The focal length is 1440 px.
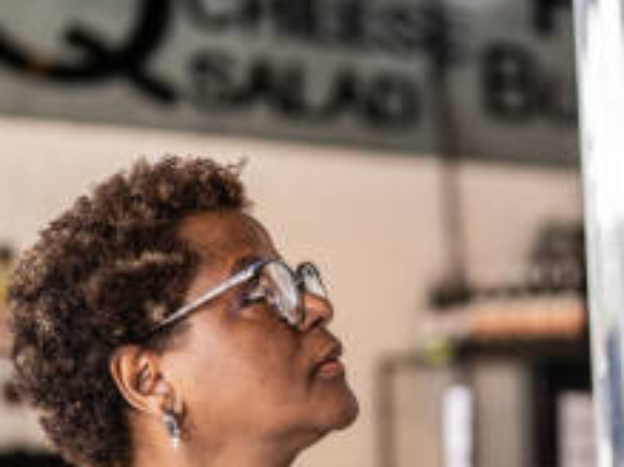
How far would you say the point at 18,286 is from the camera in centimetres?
175

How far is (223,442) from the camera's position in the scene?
5.42 ft

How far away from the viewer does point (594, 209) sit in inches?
89.6

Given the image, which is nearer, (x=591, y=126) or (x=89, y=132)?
(x=591, y=126)

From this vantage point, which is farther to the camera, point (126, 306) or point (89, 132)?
point (89, 132)

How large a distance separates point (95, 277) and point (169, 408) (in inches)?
6.7

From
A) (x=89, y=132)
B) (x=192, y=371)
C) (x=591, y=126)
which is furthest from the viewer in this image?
(x=89, y=132)

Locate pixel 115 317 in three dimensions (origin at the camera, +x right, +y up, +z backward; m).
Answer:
(-0.22, -0.10, -1.66)

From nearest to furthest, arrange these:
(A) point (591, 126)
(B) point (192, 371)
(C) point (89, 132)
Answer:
(B) point (192, 371), (A) point (591, 126), (C) point (89, 132)

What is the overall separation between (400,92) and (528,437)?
74.9 inches

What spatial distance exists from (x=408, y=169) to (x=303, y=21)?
0.95 m

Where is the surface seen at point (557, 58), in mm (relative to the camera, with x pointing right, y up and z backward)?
(1325, 949, -7739)

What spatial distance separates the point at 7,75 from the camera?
630 cm

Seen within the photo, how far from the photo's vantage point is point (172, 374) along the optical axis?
167 centimetres

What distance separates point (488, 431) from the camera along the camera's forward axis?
295 inches

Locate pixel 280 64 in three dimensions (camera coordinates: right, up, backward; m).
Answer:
(-0.14, 0.79, -6.87)

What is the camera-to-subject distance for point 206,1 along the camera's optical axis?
6699mm

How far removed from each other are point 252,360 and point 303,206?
5416 mm

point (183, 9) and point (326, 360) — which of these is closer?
point (326, 360)

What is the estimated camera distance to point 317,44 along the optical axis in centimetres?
698

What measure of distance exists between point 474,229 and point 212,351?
6048 mm

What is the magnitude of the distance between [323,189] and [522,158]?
1.22 m

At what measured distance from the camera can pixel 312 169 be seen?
279 inches
